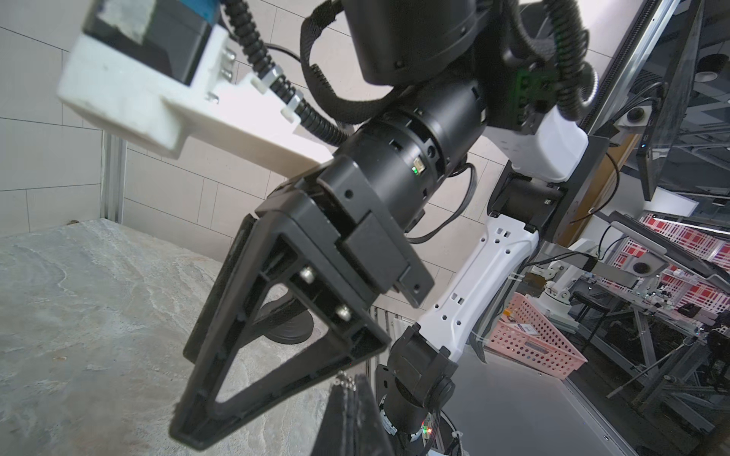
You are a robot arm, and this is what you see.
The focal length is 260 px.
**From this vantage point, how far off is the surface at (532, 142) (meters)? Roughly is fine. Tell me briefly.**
Measured from the camera, the surface at (532, 142) is 0.22 meters away.

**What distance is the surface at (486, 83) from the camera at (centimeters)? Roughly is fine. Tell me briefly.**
The surface at (486, 83) appears at a camera distance of 15 centimeters.

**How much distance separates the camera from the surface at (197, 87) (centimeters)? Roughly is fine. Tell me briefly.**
The camera is separated from the surface at (197, 87) by 9 centimeters.

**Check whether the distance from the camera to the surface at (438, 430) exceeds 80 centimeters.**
no

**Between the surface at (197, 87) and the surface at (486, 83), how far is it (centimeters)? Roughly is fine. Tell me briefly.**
A string stretched from the surface at (486, 83) to the surface at (197, 87) would measure 15 centimeters.

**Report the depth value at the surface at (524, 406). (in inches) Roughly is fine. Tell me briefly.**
The camera sees the surface at (524, 406) at a depth of 20 inches.

